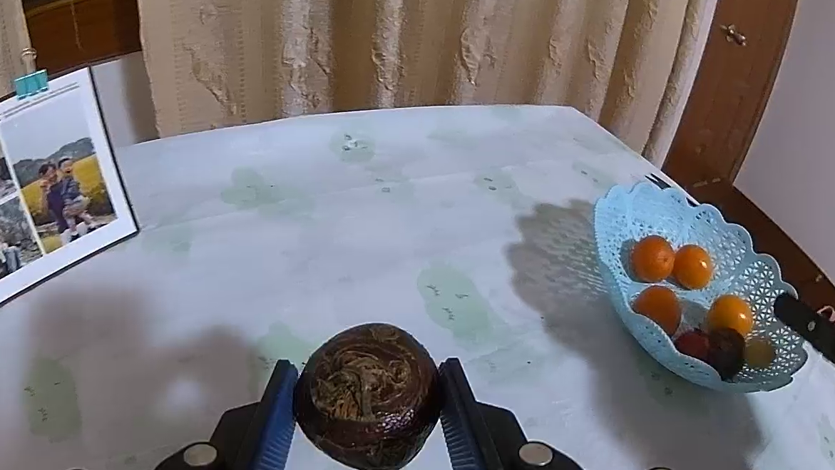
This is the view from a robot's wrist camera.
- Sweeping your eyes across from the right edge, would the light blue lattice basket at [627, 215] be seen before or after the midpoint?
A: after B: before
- B
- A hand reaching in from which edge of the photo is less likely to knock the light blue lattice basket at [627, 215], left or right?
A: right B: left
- B
